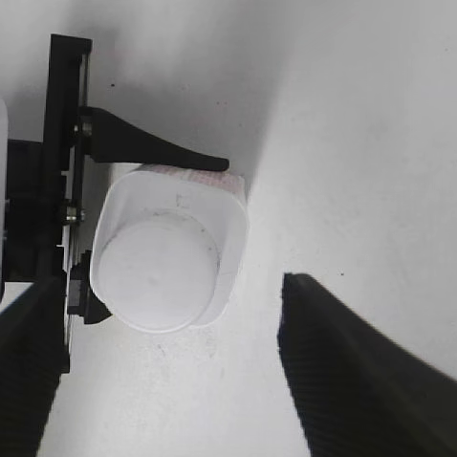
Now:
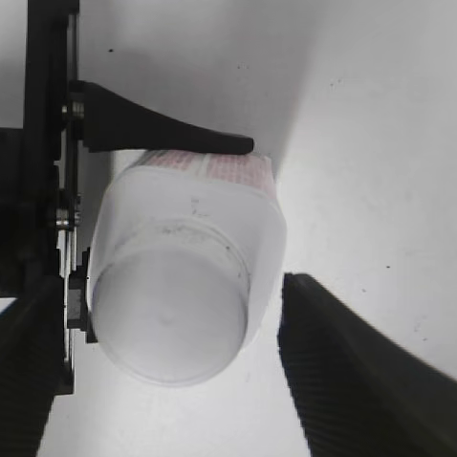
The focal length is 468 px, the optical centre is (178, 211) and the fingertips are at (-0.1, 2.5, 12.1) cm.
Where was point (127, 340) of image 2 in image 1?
[123, 295]
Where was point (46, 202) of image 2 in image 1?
[59, 201]
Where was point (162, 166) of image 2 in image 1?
[153, 171]
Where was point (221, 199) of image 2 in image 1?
[199, 195]
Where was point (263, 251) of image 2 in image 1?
[230, 237]
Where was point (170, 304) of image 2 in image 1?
[157, 267]
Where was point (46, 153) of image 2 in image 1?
[60, 162]
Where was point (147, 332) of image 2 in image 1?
[139, 288]
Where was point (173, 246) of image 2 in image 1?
[161, 225]
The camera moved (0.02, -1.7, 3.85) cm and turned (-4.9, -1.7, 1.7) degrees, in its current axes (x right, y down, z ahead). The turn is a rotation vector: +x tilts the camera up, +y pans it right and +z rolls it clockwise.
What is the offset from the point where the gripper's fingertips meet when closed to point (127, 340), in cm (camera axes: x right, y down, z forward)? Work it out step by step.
Same point in image 1: (123, 295)
Lens distortion: small
Corrected for the turn = (123, 295) rotated by (4.9, 1.7, -1.7) degrees = (139, 255)
Disparity in y = 255 − 340 = -85 px
Pixels from centre = 255 − 211 = 44 px
Depth = (focal length × move down − pixels from centre × move ahead) ÷ disparity = (468 × (-1.7) − 44 × 3.85) ÷ (-85) = (-795.6 − 169.4) ÷ (-85) = -965 ÷ (-85) = 11.4 cm
Right of the camera = (x − centre x) × depth ÷ focal length = (127 − 178) × 11.4 ÷ 468 = -1.2 cm
Down from the camera = (y − centre y) × depth ÷ focal length = (340 − 211) × 11.4 ÷ 468 = 3.1 cm
From the fingertips = (right, down, depth) − fingertips = (-1.2, 3.1, 11.4) − (-0.1, 2.5, 12.1) = (-1.1, 0.6, -0.7) cm
Between the fingers? yes
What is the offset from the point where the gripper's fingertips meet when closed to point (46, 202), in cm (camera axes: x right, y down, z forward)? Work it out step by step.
Same point in image 1: (59, 201)
Lens distortion: small
Corrected for the turn = (59, 201) rotated by (4.9, 1.7, -1.7) degrees = (72, 164)
Disparity in y = 164 − 202 = -38 px
Pixels from centre = 164 − 211 = -47 px
Depth = (focal length × move down − pixels from centre × move ahead) ÷ disparity = (468 × (-1.7) − (-47) × 3.85) ÷ (-38) = (-795.6 − (-180.95)) ÷ (-38) = -614.65 ÷ (-38) = 16.2 cm
Right of the camera = (x − centre x) × depth ÷ focal length = (46 − 178) × 16.2 ÷ 468 = -4.6 cm
Down from the camera = (y − centre y) × depth ÷ focal length = (202 − 211) × 16.2 ÷ 468 = -0.3 cm
From the fingertips = (right, down, depth) − fingertips = (-4.6, -0.3, 16.2) − (-0.1, 2.5, 12.1) = (-4.5, -2.8, 4.1) cm
Between the fingers? no
